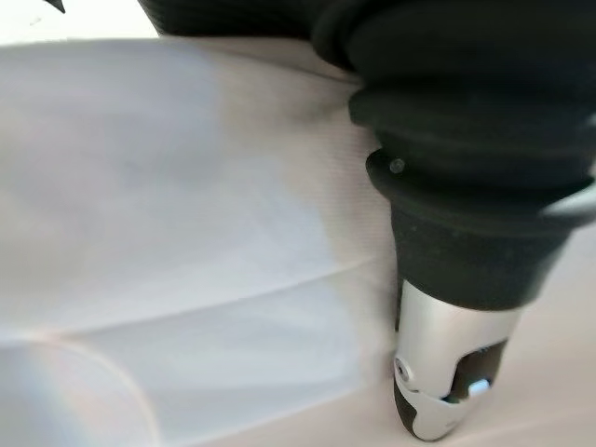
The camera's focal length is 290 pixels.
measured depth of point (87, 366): 117 mm.
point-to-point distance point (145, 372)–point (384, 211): 118 mm.
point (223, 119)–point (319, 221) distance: 52 mm.
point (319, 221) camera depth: 116 mm.
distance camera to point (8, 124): 92 mm.
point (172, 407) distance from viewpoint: 133 mm.
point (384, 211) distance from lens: 117 mm.
